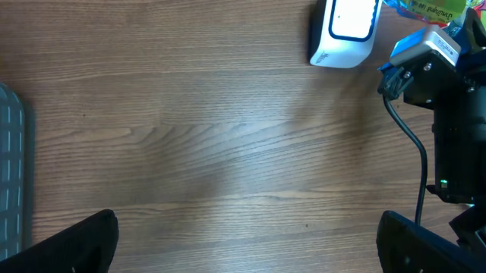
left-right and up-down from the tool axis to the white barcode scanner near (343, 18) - Right 15.2 centimeters and up 7.1 centimeters.
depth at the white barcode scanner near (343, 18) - 37.5 centimeters.
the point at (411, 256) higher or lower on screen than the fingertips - Lower.
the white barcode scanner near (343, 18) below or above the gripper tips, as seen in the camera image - Above.
